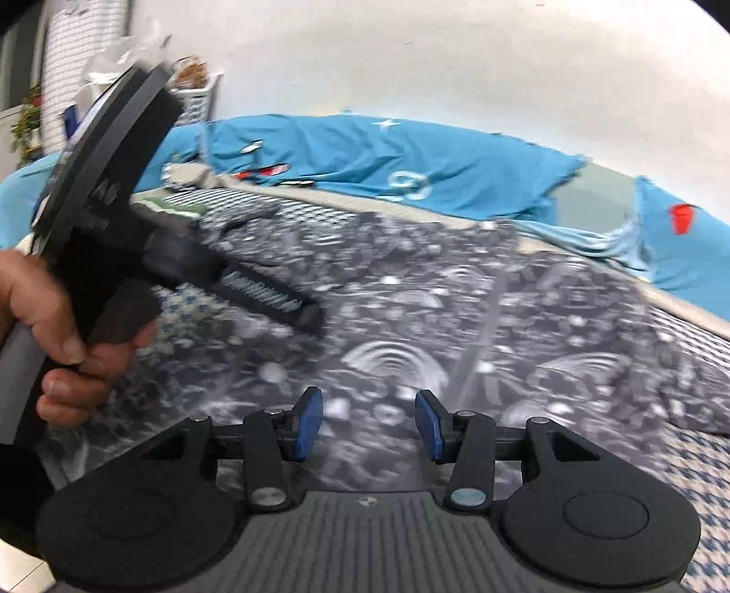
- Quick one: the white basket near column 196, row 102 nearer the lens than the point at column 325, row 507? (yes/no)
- No.
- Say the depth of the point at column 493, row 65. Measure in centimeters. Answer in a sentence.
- From the viewpoint of this photo, the point at column 493, row 65 is 46.7 cm away.
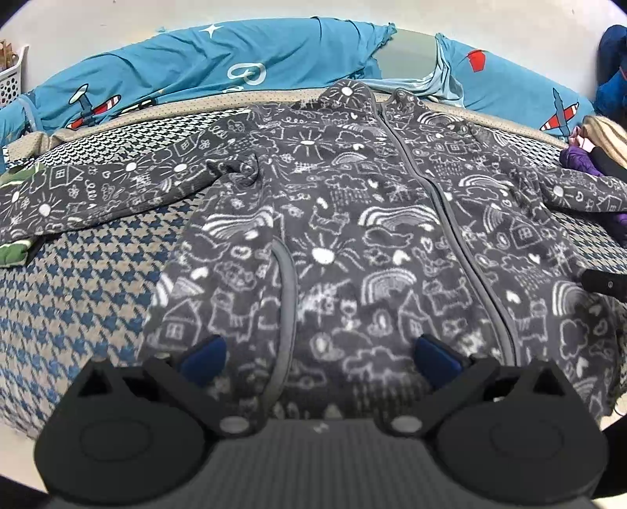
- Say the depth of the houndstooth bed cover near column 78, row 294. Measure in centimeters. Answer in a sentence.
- From the viewpoint of this photo, the houndstooth bed cover near column 78, row 294 is 17.7 cm away.
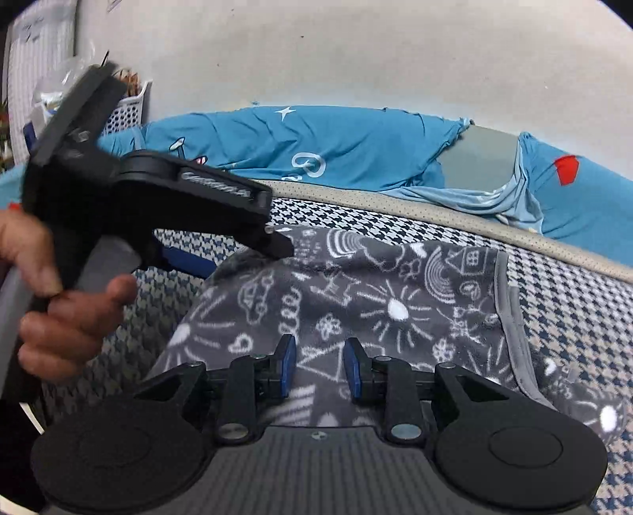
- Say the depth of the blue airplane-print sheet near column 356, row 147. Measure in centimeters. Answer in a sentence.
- From the viewpoint of this photo, the blue airplane-print sheet near column 356, row 147 is 49.4 cm away.
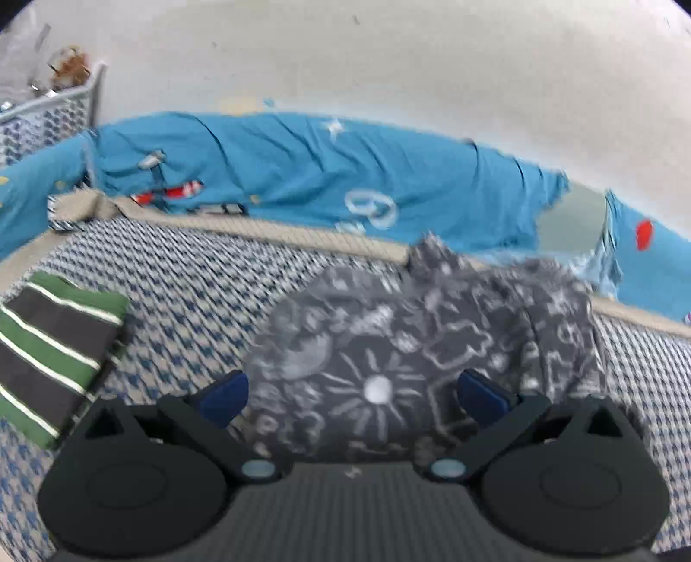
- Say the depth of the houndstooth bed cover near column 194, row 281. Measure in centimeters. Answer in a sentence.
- From the viewpoint of this photo, the houndstooth bed cover near column 194, row 281 is 35.4 cm away.
